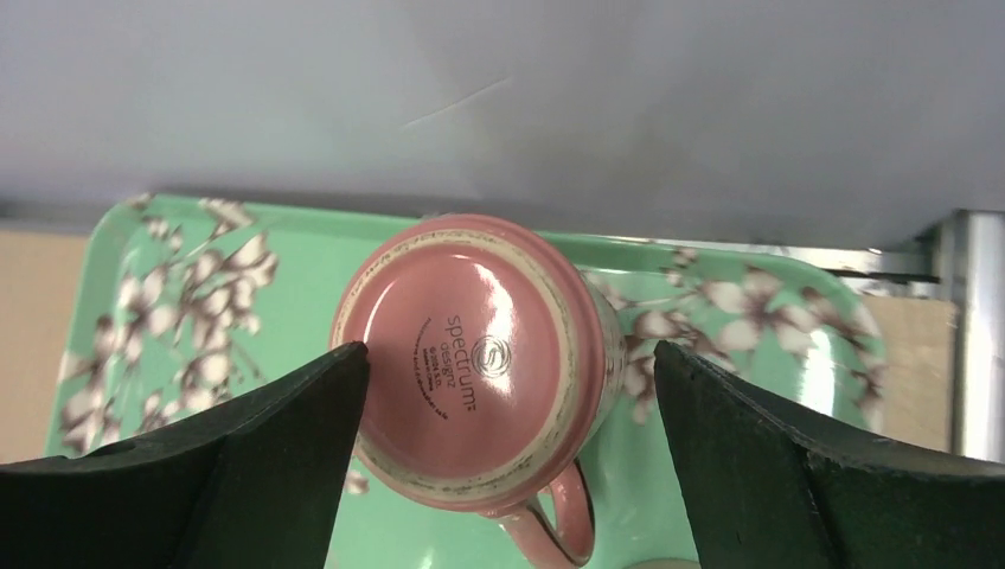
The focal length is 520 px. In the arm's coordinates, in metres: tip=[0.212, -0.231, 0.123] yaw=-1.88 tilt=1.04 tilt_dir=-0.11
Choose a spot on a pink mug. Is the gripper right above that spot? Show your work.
Pink mug: pixel (481, 356)
Going straight down, the gripper lands at: (505, 382)
Error right in the image ≈ -0.001 m
Error up in the image ≈ 0.007 m
Image right, in the arm's axes = (cos(yaw), sin(yaw)) = (cos(-1.88), sin(-1.88)) = (-0.304, -0.953)
Image up, in the arm's axes = (-sin(yaw), cos(yaw)) = (0.953, -0.304)
Move = error right × image right + error up × image up = -0.001 × (-0.304, -0.953) + 0.007 × (0.953, -0.304) = (0.007, -0.001) m
New position = tip + move = (0.212, -0.231) + (0.007, -0.001) = (0.219, -0.232) m
Distance to move = √(0.007² + (-0.001)²) = 0.007 m
Lined up (within 0.02 m)? 0.007 < 0.02, so yes
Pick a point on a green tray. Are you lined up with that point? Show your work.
Green tray: pixel (142, 273)
Going straight down, the gripper lands at: (505, 382)
Error right in the image ≈ -0.282 m
Error up in the image ≈ 0.074 m
Image right, in the arm's axes = (cos(yaw), sin(yaw)) = (cos(-1.88), sin(-1.88)) = (-0.304, -0.953)
Image up, in the arm's axes = (-sin(yaw), cos(yaw)) = (0.953, -0.304)
Move = error right × image right + error up × image up = -0.282 × (-0.304, -0.953) + 0.074 × (0.953, -0.304) = (0.156, 0.246) m
New position = tip + move = (0.212, -0.231) + (0.156, 0.246) = (0.368, 0.015) m
Distance to move = √(0.156² + 0.246²) = 0.291 m
Lined up (within 0.02 m)? 0.291 ≥ 0.02, so no
